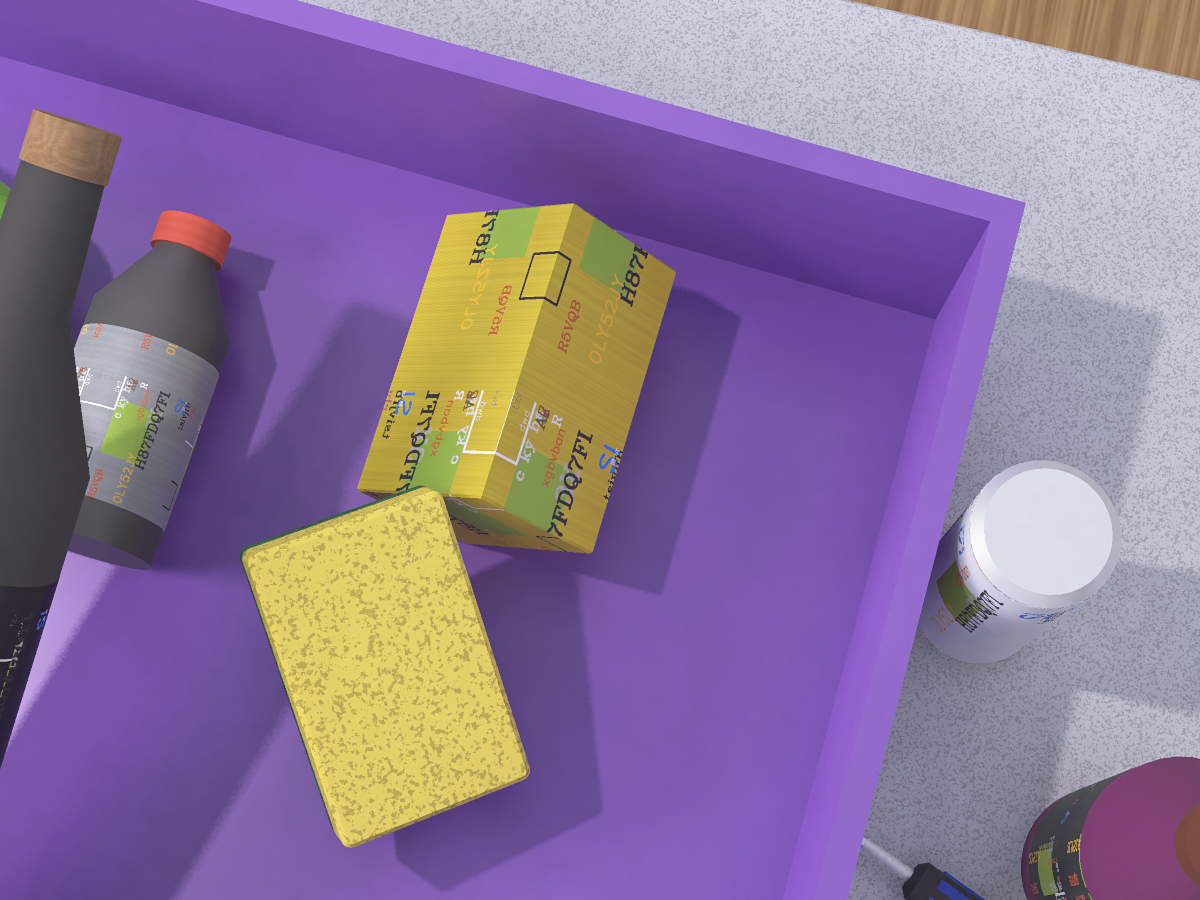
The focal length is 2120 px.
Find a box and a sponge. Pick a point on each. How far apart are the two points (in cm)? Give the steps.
Box: pixel (521, 375), depth ≈ 78.4 cm
Sponge: pixel (385, 664), depth ≈ 76.8 cm
Difference across the image ≈ 11.6 cm
Depth difference = 78.4 - 76.8 = 1.6 cm
Distance = √(difference across the image² + depth difference²) = √(11.6² + 1.6²) = 11.7 cm
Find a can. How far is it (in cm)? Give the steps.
Pixel: (1019, 561)
Edge pixels: (963, 512), (1065, 614)
Size in pixels = √((1065 - 963)² + (614 - 512)²) = 144 px
Real size ≈ 5.0 cm
Distance from the camera = focal length × real size / size in pixels = 2120 × 5.0 / 144 = 73.6 cm
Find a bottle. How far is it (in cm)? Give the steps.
Pixel: (148, 386)
Edge pixels: (79, 553), (198, 216)
Size in pixels = √((198 - 79)² + (553 - 216)²) = 357 px
Real size ≈ 14.2 cm
Distance from the camera = focal length × real size / size in pixels = 2120 × 14.2 / 357 = 84.3 cm
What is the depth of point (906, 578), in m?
0.745
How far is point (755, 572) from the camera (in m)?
0.863
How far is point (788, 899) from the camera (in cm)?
80.6
